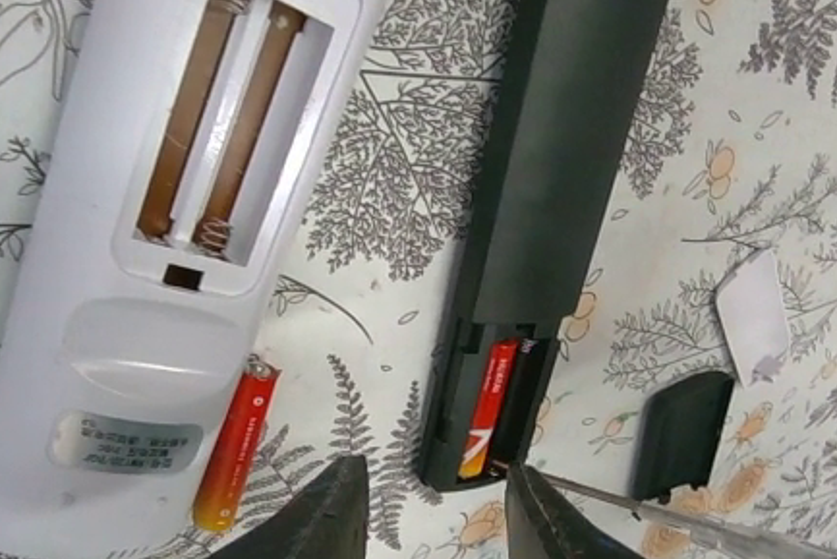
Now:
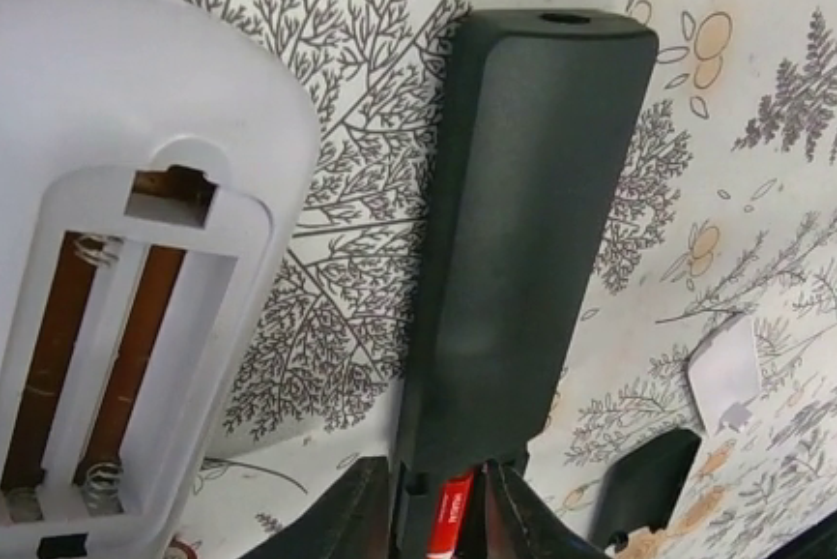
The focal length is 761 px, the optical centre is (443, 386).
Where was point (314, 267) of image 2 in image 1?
[386, 106]
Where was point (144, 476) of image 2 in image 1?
[247, 239]
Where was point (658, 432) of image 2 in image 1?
[692, 370]
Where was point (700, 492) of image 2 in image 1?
[741, 461]
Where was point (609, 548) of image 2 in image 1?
[652, 502]
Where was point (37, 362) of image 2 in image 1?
[178, 112]
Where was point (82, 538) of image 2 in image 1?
[198, 276]
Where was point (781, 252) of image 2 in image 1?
[796, 192]
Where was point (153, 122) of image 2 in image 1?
out of view
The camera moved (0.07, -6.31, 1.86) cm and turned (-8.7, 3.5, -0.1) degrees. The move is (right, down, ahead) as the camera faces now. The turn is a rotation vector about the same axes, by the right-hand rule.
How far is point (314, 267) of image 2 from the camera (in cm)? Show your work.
Same point in image 1: (386, 106)
Lens distortion: small
With the camera's turn undone = (386, 106) rotated by (8.7, -3.5, 0.1) degrees = (334, -37)
Disparity in y = -37 - 267 = -304 px
Pixels from centre = -37 - 386 = -423 px
Depth = (focal length * move down - pixels from centre * move ahead) / disparity = (761 * (-6.31) - (-423) * 1.86) / (-304) = (-4801.91 - (-786.78)) / (-304) = -4015.13 / (-304) = 13.2 cm
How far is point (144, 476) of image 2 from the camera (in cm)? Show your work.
Same point in image 1: (247, 239)
Lens distortion: small
With the camera's turn undone = (247, 239) rotated by (8.7, -3.5, 0.1) degrees = (187, 110)
Disparity in y = 110 - 476 = -366 px
Pixels from centre = 110 - 386 = -276 px
Depth = (focal length * move down - pixels from centre * move ahead) / disparity = (761 * (-6.31) - (-276) * 1.86) / (-366) = (-4801.91 - (-513.36)) / (-366) = -4288.55 / (-366) = 11.7 cm
